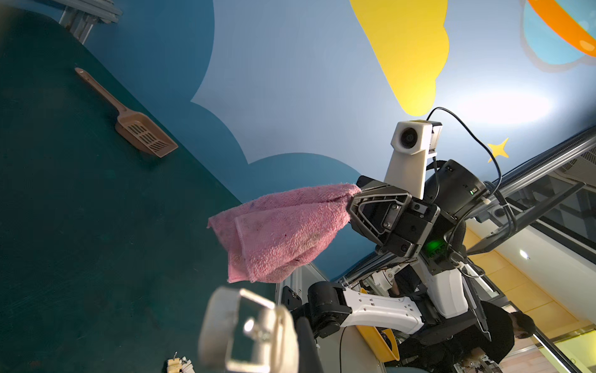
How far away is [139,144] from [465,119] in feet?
2.56

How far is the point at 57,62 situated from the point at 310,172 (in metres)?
0.56

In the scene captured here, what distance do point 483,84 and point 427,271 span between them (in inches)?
18.85

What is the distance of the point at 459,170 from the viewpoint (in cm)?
31.0

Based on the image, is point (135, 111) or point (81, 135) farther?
point (135, 111)

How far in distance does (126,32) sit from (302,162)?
0.50 m

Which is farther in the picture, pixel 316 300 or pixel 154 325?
pixel 316 300

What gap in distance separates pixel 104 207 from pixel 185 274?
15.1 centimetres

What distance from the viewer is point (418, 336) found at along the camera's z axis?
0.48 m

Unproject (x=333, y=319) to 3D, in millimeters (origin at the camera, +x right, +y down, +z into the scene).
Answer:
(69, 244, 399)

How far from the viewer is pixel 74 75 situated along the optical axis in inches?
15.92

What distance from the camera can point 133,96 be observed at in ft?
1.77

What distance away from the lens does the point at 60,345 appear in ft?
0.62

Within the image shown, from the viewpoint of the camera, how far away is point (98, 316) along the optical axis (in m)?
0.22

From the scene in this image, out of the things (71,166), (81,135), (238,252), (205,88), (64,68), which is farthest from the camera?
(205,88)

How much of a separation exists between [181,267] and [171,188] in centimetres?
16.6

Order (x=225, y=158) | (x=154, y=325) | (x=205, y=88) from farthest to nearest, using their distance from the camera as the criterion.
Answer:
(x=225, y=158) → (x=205, y=88) → (x=154, y=325)

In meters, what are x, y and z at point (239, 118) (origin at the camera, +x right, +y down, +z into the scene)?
(-0.158, -0.165, 0.573)

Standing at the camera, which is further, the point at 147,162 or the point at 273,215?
the point at 147,162

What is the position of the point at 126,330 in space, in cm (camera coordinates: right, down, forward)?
(-20.7, 16.1, 23.6)

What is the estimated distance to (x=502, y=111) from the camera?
584 millimetres

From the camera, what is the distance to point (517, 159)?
639 mm

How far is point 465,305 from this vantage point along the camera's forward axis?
0.45m
